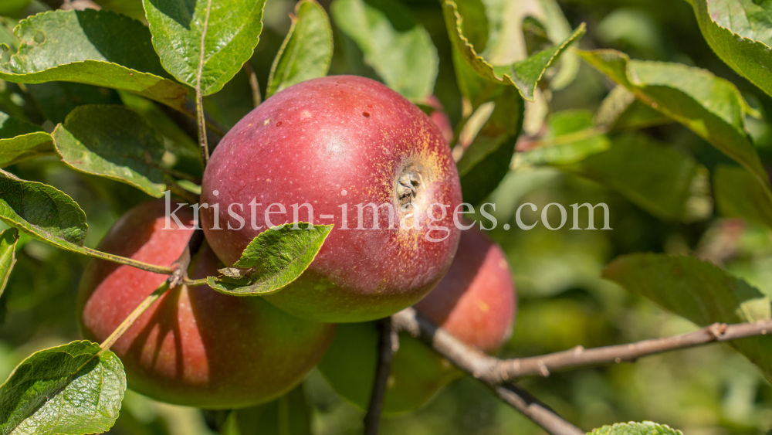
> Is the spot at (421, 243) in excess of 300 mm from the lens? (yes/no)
no
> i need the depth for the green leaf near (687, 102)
25.5 cm
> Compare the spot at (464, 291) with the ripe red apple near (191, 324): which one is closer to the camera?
the ripe red apple near (191, 324)
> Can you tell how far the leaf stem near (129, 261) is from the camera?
20.1 cm
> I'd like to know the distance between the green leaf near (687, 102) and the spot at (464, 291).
10.4 cm
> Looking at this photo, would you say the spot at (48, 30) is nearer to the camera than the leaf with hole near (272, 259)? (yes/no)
no
